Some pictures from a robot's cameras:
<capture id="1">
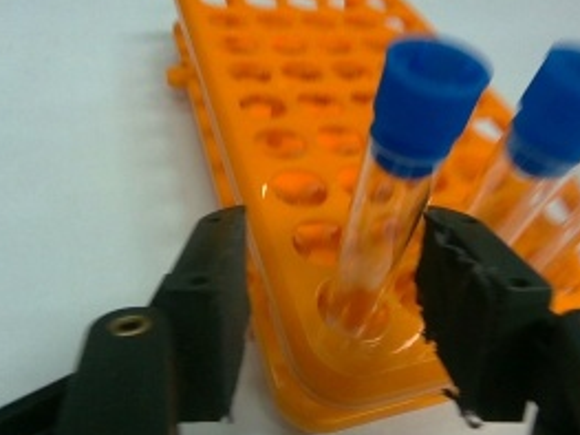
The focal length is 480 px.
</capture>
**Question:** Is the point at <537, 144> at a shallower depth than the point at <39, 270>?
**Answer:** Yes.

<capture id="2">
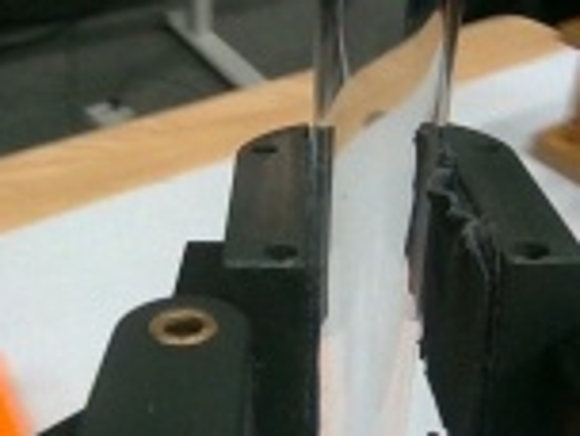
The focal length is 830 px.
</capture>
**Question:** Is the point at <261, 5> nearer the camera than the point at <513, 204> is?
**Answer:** No.

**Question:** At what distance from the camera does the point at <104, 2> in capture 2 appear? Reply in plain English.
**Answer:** The point at <104, 2> in capture 2 sits about 216.1 cm away.

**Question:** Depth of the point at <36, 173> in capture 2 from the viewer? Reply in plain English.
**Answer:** The depth is 50.0 cm.

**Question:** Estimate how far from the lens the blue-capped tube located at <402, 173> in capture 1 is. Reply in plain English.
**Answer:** I'd estimate 7.3 cm.

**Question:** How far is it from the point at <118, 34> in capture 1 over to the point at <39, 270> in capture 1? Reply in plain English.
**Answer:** Estimated: 17.9 cm.

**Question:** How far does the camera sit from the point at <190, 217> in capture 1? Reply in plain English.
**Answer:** The camera is 20.3 cm from the point at <190, 217> in capture 1.

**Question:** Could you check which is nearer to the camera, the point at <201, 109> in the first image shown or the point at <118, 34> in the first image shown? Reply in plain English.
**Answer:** Closer: the point at <201, 109> in the first image shown

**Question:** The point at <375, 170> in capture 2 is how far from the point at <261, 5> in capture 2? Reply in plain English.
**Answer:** Best guess: 219.6 cm.

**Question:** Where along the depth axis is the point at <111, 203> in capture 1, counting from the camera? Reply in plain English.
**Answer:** 20.2 cm or so.

